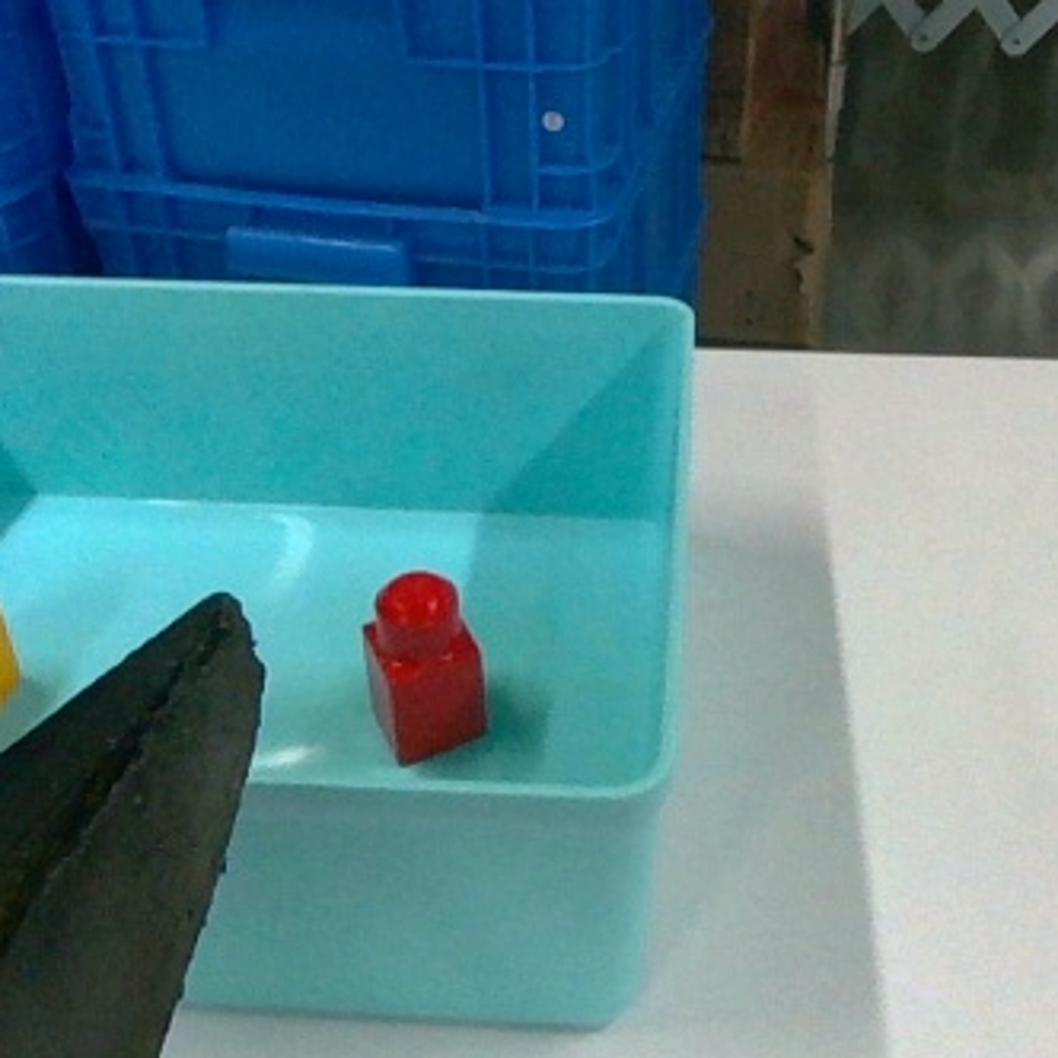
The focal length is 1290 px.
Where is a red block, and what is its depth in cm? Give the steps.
Pixel: (425, 667)
Endpoints: (372, 683), (476, 644)
Span in the image = sqrt((476 - 372)^2 + (683 - 644)^2) = 111 px
True span ≈ 3.4 cm
Depth = focal length * true span / span in the image = 1290 * 3.4 / 111 = 39.5 cm
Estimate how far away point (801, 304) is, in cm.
113.5
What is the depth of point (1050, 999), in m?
0.353
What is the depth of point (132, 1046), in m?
0.084
